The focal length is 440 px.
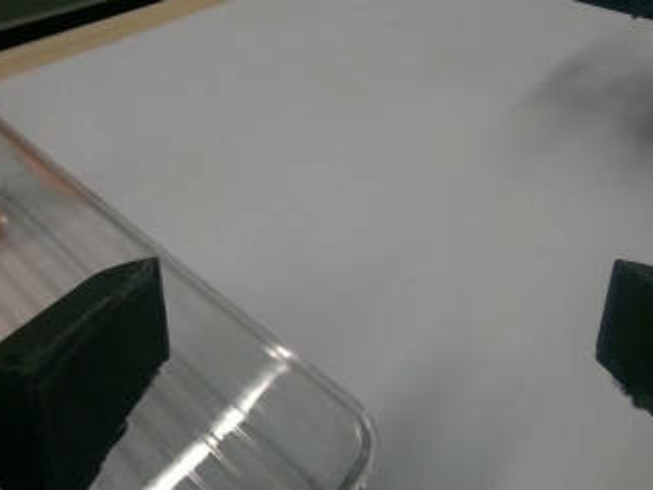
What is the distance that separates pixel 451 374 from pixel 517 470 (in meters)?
0.04

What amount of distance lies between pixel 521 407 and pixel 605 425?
0.03 m

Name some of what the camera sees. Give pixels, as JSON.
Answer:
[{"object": "clear tray", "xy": [247, 390]}]

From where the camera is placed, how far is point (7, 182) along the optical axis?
25.2 cm

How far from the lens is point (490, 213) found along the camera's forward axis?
0.817 feet

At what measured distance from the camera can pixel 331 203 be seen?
0.822 ft

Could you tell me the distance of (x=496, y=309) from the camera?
20.6cm

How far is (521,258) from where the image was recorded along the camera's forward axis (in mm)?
227

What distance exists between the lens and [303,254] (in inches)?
8.84

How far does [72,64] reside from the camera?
0.35m

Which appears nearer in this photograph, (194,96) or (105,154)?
(105,154)

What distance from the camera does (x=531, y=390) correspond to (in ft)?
0.59

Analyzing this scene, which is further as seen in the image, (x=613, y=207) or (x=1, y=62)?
(x=1, y=62)

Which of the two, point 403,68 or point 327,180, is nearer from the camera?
point 327,180

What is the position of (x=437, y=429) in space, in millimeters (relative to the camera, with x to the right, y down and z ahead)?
(43, 71, 168)

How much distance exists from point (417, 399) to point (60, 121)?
28.2 cm

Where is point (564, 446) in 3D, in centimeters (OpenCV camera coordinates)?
(9.1, 7.7, 16.5)

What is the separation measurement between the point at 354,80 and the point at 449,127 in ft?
0.29
